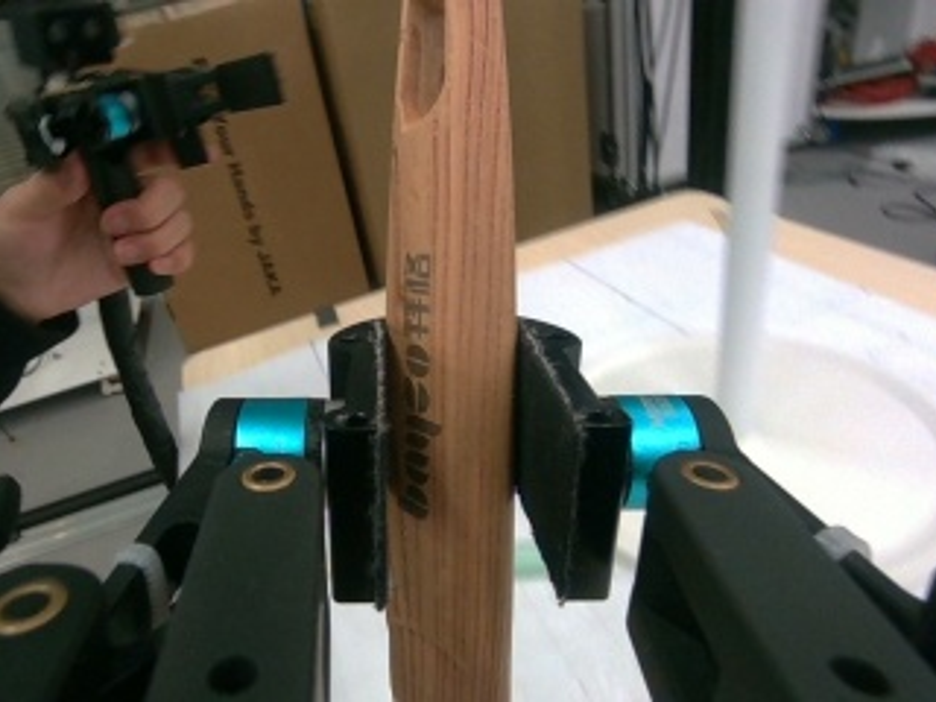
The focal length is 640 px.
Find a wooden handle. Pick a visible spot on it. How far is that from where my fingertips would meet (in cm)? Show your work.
Where the fingertips would meet: pixel (434, 397), depth ≈ 11.2 cm
Wooden handle: pixel (454, 241), depth ≈ 8.9 cm
Ahead = object depth - fingertip depth = 8.9 - 11.2 = -2.3 cm
Right of the fingertips ≈ 0.1 cm
Down from the fingertips ≈ -2.4 cm
Total distance = √(ahead² + right² + down²) = √((-2.3)² + 0.1² + (-2.4)²) = 3.3 cm
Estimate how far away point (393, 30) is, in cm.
162.1
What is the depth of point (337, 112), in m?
1.705
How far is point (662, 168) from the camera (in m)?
1.375
